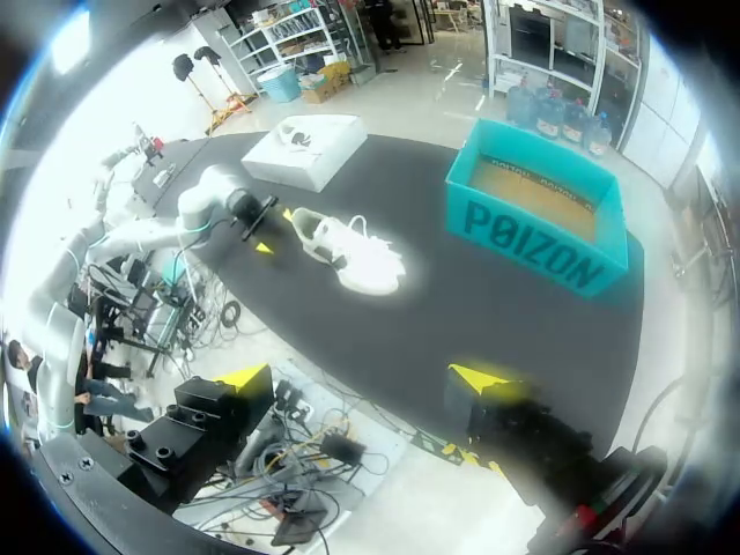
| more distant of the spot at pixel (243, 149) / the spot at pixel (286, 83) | the spot at pixel (286, 83) |
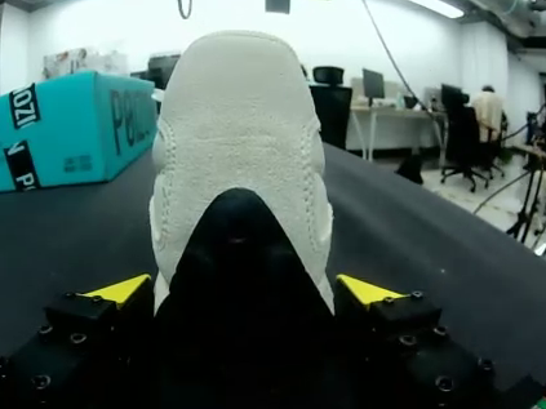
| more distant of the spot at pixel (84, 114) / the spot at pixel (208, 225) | the spot at pixel (84, 114) |
